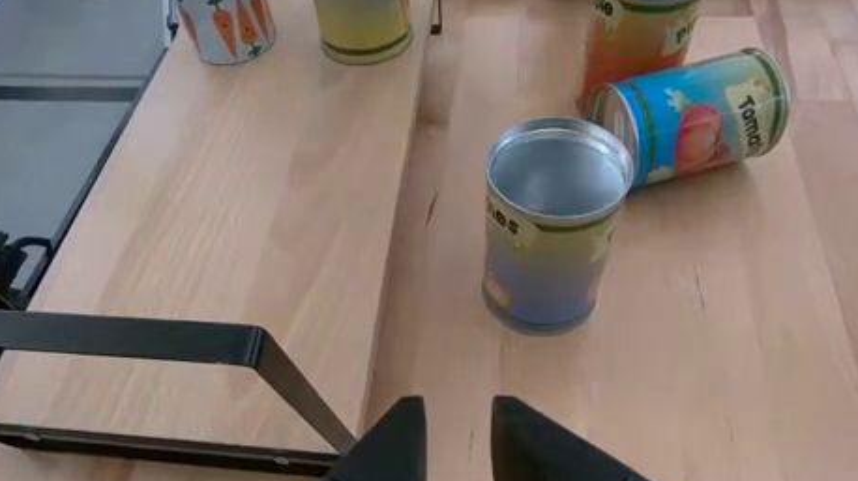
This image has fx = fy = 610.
<question>How wide is the silver-topped can near (555, 218) from the gripper's point of view, in cm?</question>
<answer>6.0 centimeters</answer>
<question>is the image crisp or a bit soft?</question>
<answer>a bit soft</answer>
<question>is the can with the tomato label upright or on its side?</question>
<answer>on its side</answer>
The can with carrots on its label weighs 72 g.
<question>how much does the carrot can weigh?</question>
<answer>The carrot can weighs 72 g.</answer>
<question>The silver-topped can near (555, 218) — depth, in cm?</question>
<answer>26.7 centimeters</answer>
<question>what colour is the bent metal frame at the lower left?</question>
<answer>black</answer>
